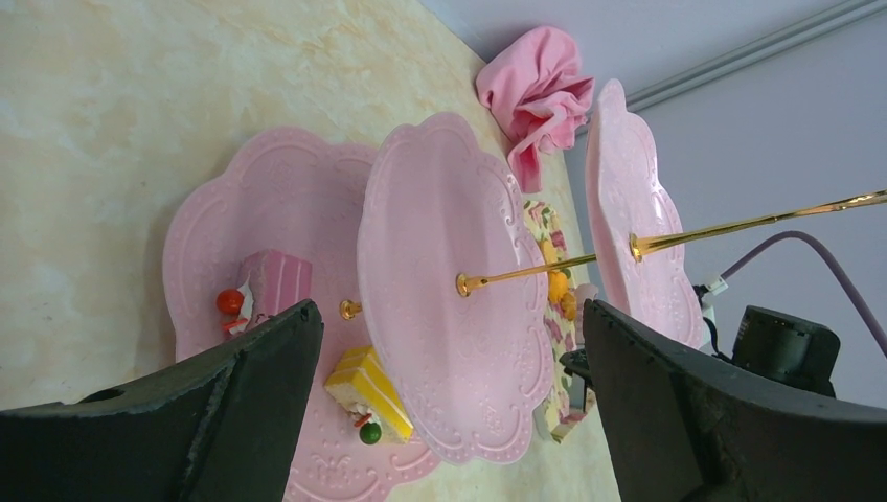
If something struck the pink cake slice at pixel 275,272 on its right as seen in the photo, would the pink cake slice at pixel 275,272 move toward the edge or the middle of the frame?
the edge

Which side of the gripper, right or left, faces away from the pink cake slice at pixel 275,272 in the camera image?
right

